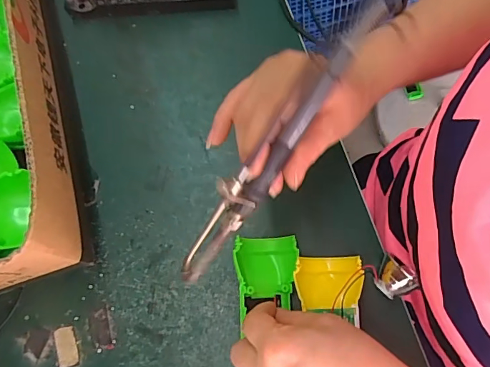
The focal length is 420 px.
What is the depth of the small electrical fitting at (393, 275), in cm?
31.9
